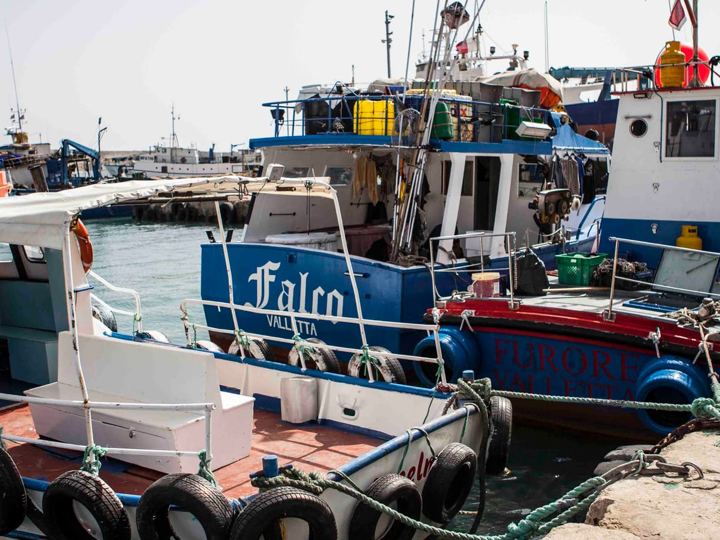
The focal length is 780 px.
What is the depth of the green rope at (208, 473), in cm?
519.9
